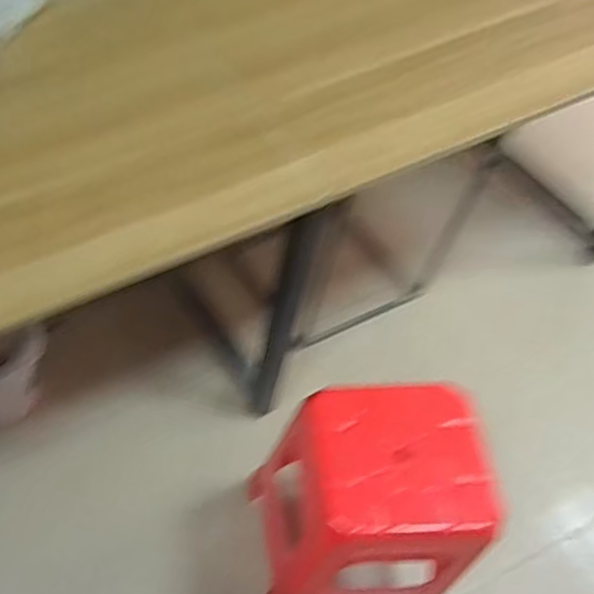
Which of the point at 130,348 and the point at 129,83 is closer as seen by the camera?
the point at 129,83

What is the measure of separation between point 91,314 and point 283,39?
795mm

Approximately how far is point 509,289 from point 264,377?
921 mm

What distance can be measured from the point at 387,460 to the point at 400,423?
7.0 cm

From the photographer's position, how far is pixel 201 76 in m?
1.215

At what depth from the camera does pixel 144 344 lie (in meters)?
1.708

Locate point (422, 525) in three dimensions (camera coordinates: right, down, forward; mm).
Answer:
(195, 358, 962)

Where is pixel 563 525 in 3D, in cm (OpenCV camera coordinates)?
(62.4, 55.6, 154.9)

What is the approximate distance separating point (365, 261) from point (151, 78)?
0.981 m

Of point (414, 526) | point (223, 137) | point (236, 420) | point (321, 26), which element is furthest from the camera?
point (236, 420)

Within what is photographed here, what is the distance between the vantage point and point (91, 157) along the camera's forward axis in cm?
104.8

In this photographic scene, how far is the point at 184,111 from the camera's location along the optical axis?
1.151 metres

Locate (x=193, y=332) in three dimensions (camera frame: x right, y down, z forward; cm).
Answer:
(-29.4, 10.2, 174.7)

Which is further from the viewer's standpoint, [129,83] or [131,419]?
[131,419]

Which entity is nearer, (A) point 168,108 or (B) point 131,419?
(A) point 168,108

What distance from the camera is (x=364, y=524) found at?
0.954m

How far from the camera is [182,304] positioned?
5.732 ft

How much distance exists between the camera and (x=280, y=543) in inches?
46.93

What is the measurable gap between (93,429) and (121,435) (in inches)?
3.28

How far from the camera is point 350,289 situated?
2005 millimetres

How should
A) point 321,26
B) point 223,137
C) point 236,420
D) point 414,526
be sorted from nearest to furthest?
point 414,526, point 223,137, point 321,26, point 236,420

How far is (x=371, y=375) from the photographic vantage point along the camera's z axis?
1.805 meters

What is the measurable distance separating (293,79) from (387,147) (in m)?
0.238
